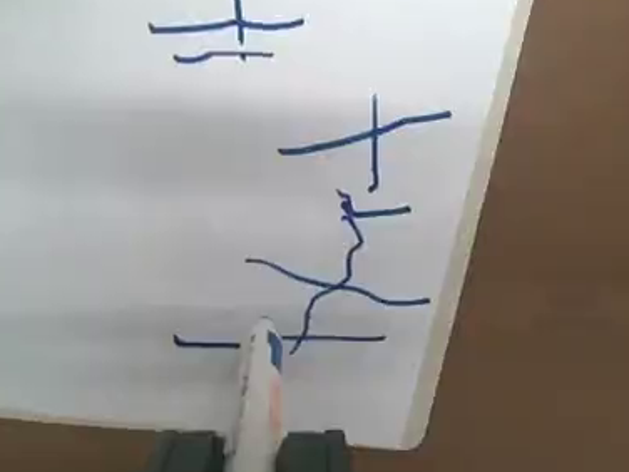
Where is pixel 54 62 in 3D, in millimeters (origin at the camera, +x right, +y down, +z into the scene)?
(-96, -64, 239)

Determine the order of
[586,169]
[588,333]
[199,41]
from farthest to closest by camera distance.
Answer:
1. [588,333]
2. [586,169]
3. [199,41]

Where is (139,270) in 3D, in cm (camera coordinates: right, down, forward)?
(-7.3, 1.4, 26.7)

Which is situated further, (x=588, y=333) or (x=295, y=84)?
(x=588, y=333)

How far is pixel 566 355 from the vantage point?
0.302 metres

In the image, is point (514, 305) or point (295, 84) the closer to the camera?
point (295, 84)

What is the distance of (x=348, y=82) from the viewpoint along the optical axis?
0.828ft

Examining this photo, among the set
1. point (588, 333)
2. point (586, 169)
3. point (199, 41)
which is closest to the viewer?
point (199, 41)

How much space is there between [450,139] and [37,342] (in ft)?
0.634

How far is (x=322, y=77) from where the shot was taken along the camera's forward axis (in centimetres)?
25.1

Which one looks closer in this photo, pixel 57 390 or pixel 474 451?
pixel 57 390

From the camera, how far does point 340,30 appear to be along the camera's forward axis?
24.6 cm

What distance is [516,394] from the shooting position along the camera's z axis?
0.306 m

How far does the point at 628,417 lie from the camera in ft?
1.042

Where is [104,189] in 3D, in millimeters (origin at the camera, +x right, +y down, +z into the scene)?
(-83, -18, 256)

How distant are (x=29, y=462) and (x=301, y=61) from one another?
0.718 ft

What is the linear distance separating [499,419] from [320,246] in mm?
126

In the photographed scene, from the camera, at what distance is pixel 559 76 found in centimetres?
26.1

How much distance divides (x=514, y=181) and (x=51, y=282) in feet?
0.648

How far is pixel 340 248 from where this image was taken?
0.897ft

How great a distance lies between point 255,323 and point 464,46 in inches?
5.55

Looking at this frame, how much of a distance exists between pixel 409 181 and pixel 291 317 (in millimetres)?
76

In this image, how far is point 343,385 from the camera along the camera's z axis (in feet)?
0.966
